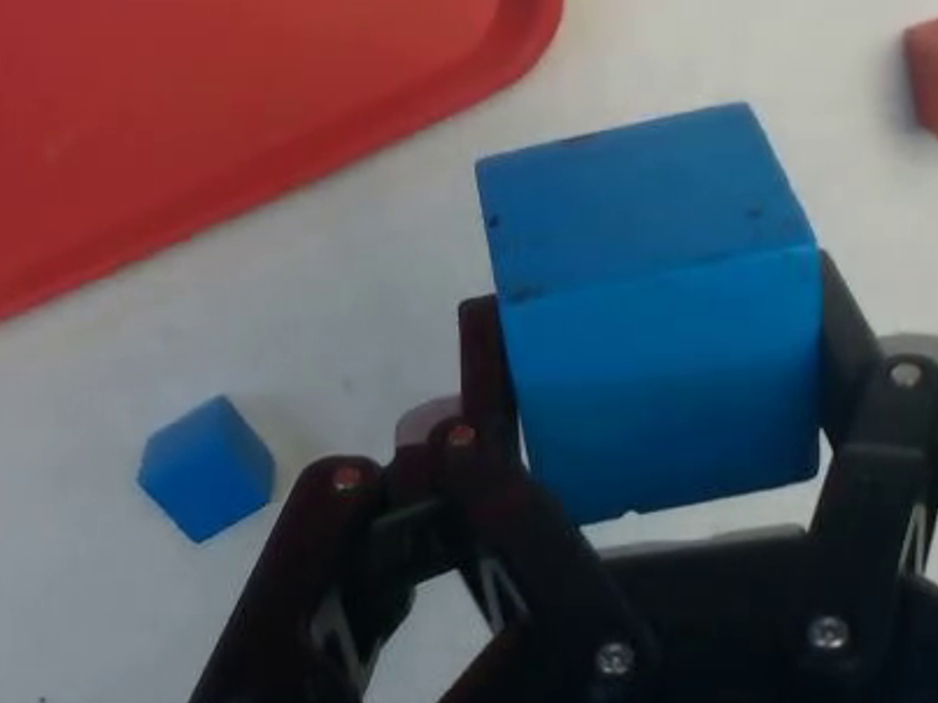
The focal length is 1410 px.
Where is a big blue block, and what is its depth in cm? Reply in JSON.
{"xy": [701, 357], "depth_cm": 19.9}
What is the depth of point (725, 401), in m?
0.204
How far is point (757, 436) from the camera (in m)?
0.208
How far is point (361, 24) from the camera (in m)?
0.387
